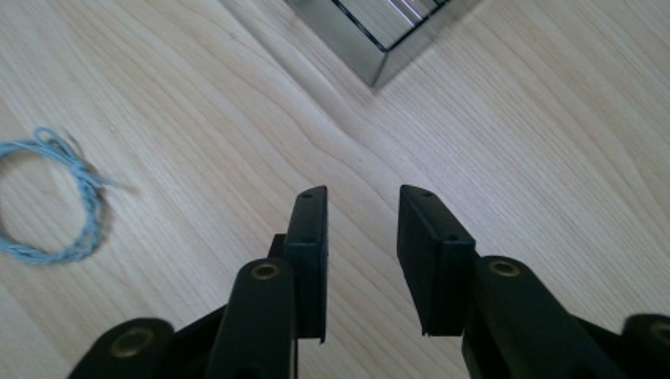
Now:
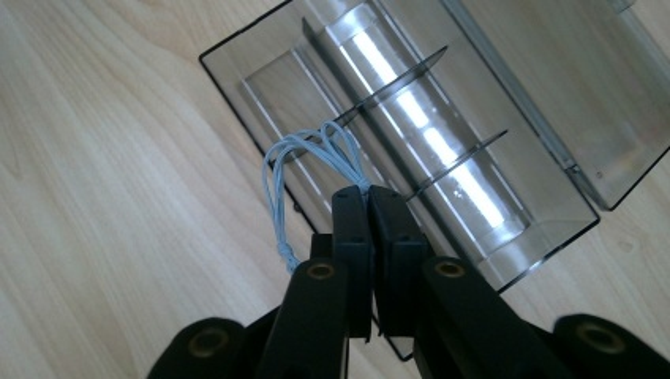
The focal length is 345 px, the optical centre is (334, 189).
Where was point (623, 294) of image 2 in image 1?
[611, 39]
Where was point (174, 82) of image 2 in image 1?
out of view
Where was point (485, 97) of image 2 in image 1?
out of view
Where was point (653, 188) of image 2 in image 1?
out of view
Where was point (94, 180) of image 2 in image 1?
out of view
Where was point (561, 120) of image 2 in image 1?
out of view
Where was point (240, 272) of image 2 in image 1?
[180, 53]
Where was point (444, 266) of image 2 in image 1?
on the gripper
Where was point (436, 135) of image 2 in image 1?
out of view
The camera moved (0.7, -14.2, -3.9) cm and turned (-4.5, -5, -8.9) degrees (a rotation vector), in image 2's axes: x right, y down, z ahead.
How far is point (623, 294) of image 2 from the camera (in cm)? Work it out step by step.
Match in image 1: (611, 39)
Lens distortion: small
Without the rotation = (611, 39) rotated by (4.5, 5, 8.9) degrees = (701, 45)
Parallax in y = 45 - 294 = -249 px
Pixels from centre = 45 - 189 = -144 px
Depth = (focal length * move down - pixels from centre * move ahead) / parallax = (345 * (-14.2) - (-144) * (-3.9)) / (-249) = (-4899 - 561.6) / (-249) = -5460.6 / (-249) = 21.9 cm
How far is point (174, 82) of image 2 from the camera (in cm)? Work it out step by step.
Match in image 1: out of view, so can't triangulate
Depth: about 21.6 cm
